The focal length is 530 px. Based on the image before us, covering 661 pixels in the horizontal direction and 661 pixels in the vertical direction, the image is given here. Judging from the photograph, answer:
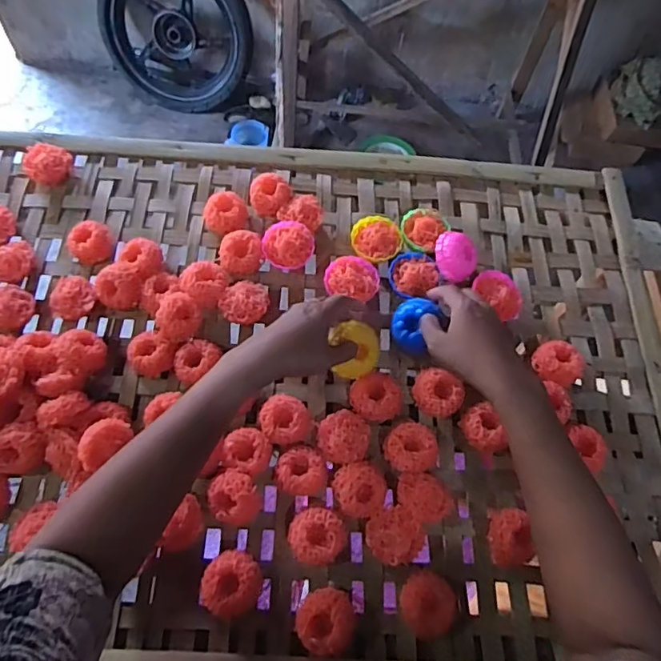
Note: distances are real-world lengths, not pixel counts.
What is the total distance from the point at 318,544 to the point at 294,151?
0.48 m

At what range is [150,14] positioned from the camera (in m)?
1.95

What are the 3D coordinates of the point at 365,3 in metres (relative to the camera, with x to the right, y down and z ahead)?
(0.125, -1.171, 1.904)

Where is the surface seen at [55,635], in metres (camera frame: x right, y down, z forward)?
(-0.155, 0.172, 0.299)

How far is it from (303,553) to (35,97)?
228.9 cm

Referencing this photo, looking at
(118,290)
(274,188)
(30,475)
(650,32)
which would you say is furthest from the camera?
(650,32)

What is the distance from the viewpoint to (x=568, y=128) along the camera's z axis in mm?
2162

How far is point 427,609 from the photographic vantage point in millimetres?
483

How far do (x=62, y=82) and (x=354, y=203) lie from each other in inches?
81.51

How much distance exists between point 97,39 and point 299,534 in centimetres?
232.0

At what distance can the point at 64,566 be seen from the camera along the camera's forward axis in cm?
35.6

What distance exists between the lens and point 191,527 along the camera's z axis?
1.642 ft

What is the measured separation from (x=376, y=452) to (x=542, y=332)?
0.24 meters

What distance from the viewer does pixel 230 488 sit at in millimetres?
504

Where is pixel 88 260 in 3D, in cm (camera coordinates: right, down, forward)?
(-28.7, -8.3, 63.1)

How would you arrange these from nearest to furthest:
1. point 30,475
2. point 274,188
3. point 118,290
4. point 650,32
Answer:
point 30,475, point 118,290, point 274,188, point 650,32

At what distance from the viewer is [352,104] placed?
7.135 ft

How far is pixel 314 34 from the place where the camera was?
193.0 cm

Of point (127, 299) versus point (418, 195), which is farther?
point (418, 195)

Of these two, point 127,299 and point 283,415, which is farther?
point 127,299

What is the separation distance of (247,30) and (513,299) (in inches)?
68.98

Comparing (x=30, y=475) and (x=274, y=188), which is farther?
(x=274, y=188)

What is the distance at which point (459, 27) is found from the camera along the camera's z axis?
199.7 cm
